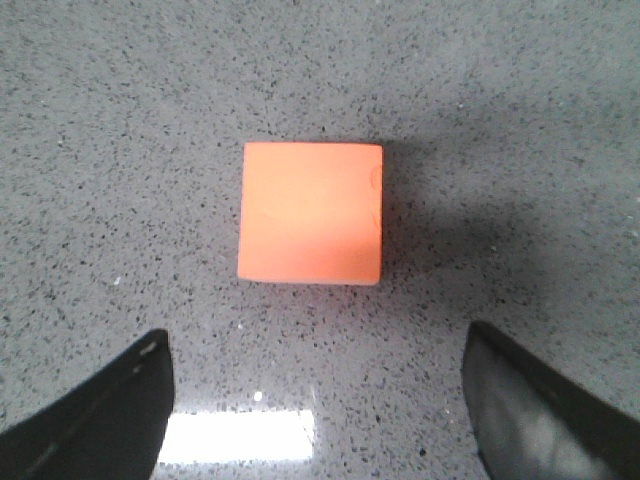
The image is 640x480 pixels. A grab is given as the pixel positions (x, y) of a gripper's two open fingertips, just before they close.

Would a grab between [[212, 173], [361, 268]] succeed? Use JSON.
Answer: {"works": false, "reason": "finger_hits_object"}

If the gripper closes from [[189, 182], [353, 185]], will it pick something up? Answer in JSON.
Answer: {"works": false, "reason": "finger_hits_object"}

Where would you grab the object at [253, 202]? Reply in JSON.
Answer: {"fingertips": [[230, 218], [397, 226]]}

